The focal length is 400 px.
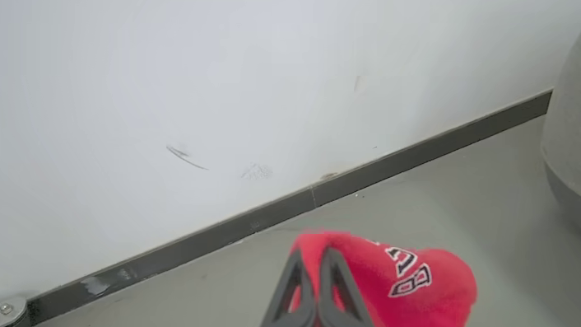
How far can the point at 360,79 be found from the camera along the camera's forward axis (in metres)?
0.606

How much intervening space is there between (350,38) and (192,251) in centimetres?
40.7

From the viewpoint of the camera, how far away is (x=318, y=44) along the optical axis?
56.0 cm

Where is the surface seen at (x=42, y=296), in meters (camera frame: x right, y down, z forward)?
(-0.384, 0.205, 0.615)

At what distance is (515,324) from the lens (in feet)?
1.495

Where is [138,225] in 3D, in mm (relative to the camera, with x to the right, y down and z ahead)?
(-228, 94, 615)

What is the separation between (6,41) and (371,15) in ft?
1.385

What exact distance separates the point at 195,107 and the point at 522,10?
0.515 m

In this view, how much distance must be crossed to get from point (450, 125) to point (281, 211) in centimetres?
33.6

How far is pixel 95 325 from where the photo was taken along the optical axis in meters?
0.601

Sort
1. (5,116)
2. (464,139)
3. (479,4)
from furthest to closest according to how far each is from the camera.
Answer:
(464,139) → (479,4) → (5,116)

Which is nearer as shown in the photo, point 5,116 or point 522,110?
point 5,116

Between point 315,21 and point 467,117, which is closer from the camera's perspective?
point 315,21

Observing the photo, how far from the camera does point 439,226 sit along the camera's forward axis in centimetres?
60.6

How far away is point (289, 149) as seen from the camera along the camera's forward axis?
2.066 feet

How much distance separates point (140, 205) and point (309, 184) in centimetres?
26.4

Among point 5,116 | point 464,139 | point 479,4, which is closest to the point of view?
point 5,116

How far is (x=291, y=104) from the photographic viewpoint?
594 mm

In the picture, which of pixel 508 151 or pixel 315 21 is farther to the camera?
pixel 508 151

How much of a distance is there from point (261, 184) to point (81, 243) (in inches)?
10.98

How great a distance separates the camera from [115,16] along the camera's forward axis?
18.73 inches

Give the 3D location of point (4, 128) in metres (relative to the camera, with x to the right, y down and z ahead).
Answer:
(-0.331, -0.039, 0.494)

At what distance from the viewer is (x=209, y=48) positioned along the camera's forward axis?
20.56 inches
